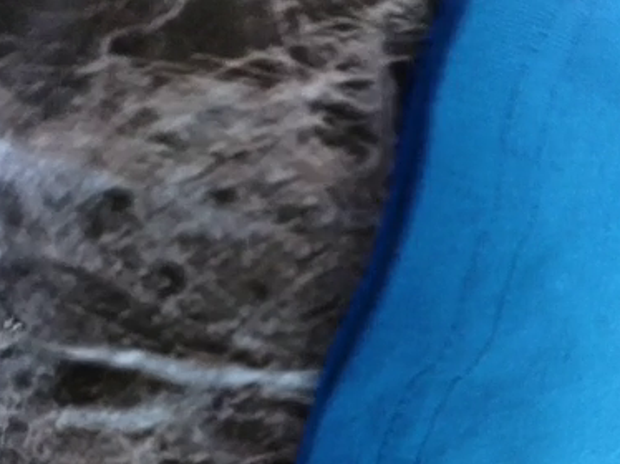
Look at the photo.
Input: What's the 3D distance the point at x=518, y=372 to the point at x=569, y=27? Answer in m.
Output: 0.053
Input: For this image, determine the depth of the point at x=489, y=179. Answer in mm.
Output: 75
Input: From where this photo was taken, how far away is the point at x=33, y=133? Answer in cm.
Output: 6.2
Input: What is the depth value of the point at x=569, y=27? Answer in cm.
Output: 7.1
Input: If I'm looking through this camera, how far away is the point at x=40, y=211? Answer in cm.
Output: 6.4
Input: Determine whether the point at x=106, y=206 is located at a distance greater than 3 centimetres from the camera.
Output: Yes
